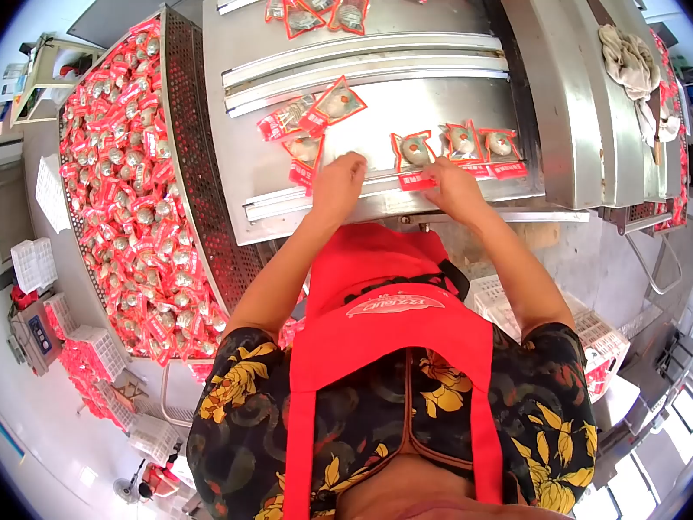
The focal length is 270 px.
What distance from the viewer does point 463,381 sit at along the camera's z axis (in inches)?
8.57

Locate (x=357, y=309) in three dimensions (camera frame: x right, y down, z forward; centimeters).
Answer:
(1.2, 5.8, 30.5)

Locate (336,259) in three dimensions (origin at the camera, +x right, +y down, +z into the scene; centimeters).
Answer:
(-2.3, -0.1, 59.8)

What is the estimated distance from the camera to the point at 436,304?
0.956 ft

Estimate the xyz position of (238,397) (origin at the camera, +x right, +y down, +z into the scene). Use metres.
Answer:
(-0.110, 0.140, 0.229)

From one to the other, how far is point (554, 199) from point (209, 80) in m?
0.790

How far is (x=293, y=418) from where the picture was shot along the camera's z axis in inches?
7.83

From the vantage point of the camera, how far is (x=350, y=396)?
0.217 m

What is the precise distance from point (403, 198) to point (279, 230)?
0.903ft

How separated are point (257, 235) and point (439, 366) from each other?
0.474m

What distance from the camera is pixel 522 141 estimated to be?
476 mm

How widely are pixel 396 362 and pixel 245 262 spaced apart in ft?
2.351

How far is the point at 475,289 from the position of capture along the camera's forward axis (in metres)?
1.420

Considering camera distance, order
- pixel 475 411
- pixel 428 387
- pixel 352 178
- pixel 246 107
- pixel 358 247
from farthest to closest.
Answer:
pixel 358 247
pixel 246 107
pixel 352 178
pixel 428 387
pixel 475 411

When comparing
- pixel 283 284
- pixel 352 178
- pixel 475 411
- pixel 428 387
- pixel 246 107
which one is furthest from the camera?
pixel 246 107

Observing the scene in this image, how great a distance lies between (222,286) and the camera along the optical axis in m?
0.673

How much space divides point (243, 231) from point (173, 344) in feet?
1.764

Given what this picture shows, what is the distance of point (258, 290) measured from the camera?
37.4 centimetres

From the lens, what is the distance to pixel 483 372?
0.214 m

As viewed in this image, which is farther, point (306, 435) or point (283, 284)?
point (283, 284)

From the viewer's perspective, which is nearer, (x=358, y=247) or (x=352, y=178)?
(x=352, y=178)

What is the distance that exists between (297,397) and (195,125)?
0.740 metres
